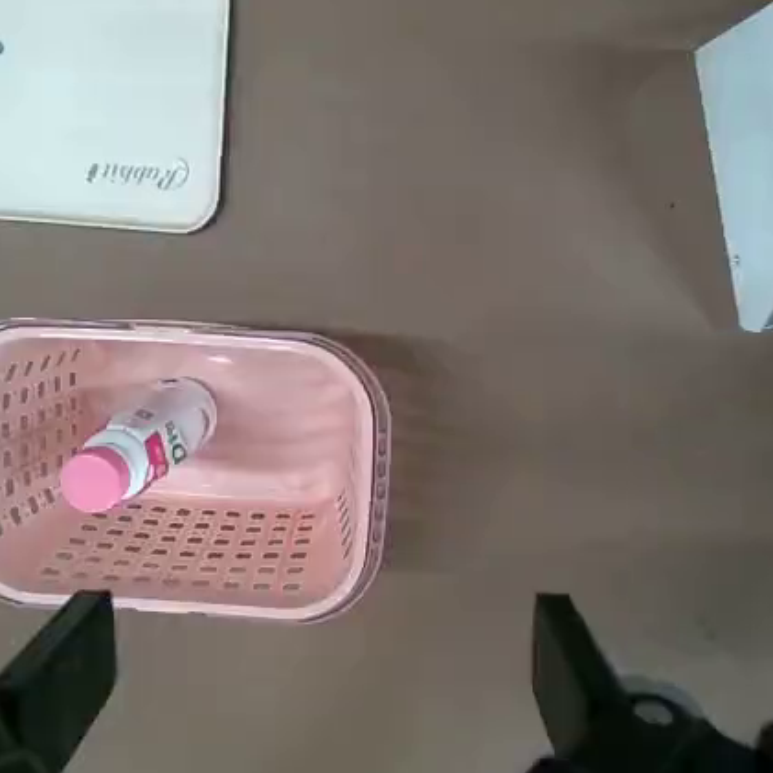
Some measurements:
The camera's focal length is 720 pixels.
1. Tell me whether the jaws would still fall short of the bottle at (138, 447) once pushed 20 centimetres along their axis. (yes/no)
Yes
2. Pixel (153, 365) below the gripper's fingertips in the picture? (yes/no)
No
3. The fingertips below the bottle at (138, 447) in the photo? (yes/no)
Yes
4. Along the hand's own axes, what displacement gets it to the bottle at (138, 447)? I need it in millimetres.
147 to the left; 38 down; 306 forward
